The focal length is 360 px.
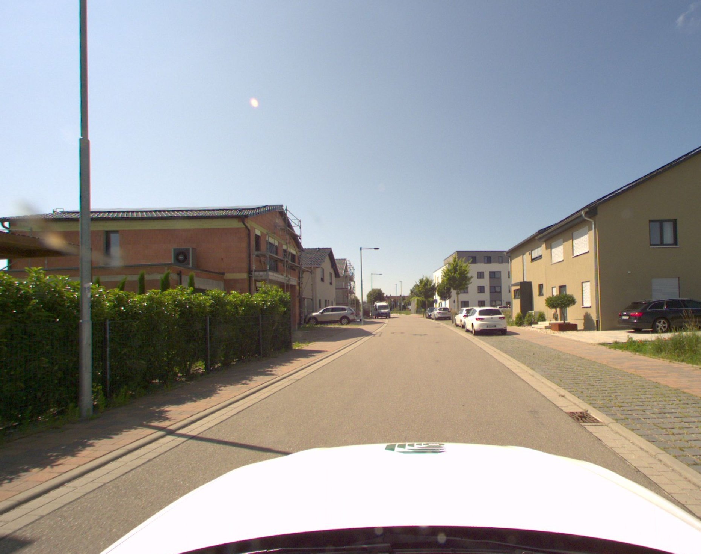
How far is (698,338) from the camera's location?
807cm

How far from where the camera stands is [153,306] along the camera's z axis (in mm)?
7163

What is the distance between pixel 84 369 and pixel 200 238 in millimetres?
14999

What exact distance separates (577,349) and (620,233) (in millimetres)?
9517

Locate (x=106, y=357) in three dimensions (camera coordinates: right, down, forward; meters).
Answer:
(-3.65, 1.24, 6.20)

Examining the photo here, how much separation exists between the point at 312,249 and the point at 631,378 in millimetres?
34423

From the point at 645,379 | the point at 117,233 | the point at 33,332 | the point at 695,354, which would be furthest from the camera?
the point at 117,233

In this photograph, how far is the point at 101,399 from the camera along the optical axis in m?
5.84

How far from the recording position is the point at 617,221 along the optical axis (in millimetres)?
16369

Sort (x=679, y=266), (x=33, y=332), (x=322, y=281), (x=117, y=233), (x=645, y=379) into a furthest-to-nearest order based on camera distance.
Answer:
(x=322, y=281) > (x=117, y=233) > (x=679, y=266) > (x=645, y=379) > (x=33, y=332)

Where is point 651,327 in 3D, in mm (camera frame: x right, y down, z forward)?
(12725, 2073, 13450)

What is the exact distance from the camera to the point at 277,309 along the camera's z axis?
12.5m

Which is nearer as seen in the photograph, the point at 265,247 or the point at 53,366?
the point at 53,366

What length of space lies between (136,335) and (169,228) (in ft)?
47.6

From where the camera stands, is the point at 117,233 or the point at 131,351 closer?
the point at 131,351

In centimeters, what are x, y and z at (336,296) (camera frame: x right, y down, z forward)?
(-152, 272, 5072)

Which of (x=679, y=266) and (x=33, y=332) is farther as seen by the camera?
(x=679, y=266)

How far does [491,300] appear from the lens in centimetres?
6807

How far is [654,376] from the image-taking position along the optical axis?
6157mm

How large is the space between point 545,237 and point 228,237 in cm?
1870

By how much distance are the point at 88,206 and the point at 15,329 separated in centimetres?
177

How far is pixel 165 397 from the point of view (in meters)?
6.50

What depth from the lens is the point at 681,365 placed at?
275 inches
